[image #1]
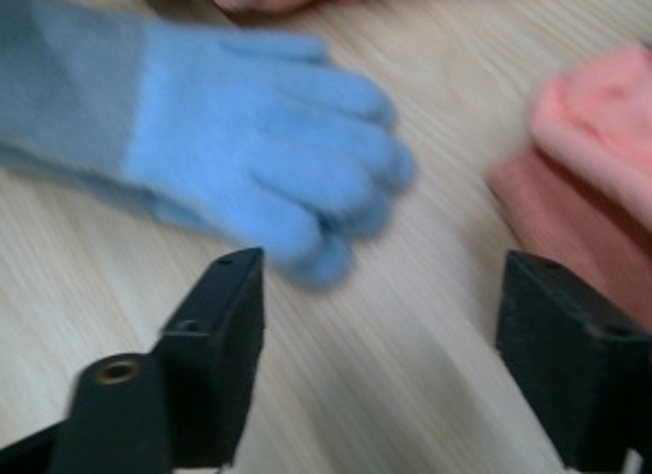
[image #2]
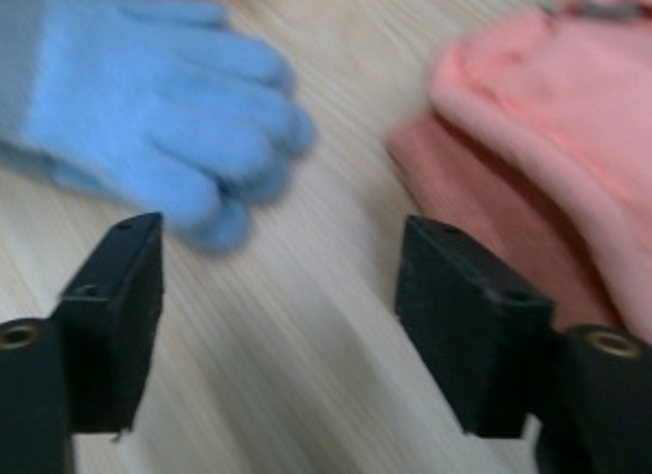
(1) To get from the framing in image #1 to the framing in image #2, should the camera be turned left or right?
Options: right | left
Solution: right
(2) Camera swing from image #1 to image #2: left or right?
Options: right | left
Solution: right
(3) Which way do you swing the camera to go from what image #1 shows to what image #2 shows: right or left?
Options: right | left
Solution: right
